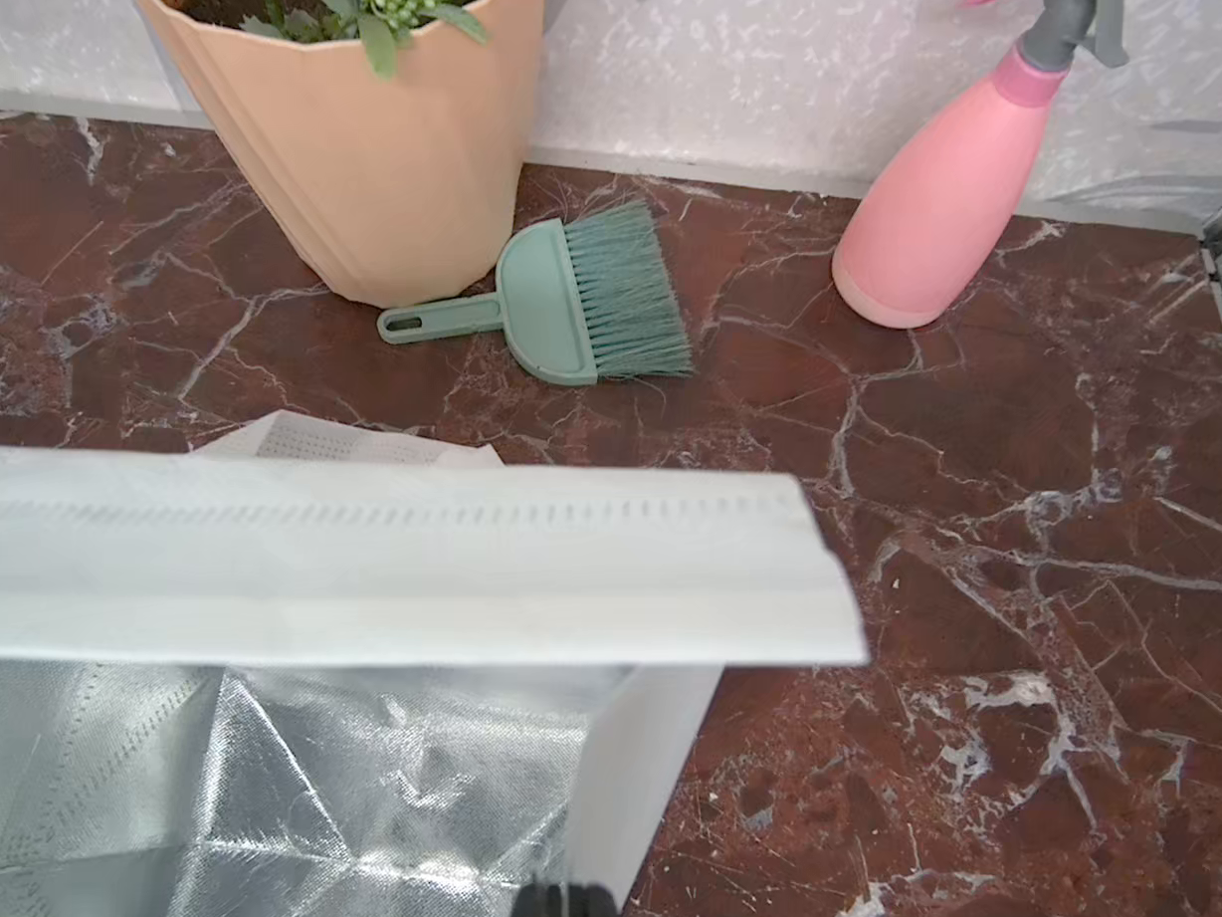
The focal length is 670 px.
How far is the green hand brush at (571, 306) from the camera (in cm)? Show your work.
Actual span ≈ 18.2 cm
Edge pixels: (398, 343), (670, 286)
Apparent span = √((670 - 398)² + (343 - 286)²) = 278 px
Depth = focal length · actual span / apparent span = 670 · 18.2 / 278 = 43.9 cm
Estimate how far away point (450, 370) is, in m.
0.432
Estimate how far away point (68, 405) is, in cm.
41.4
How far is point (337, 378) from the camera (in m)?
0.427
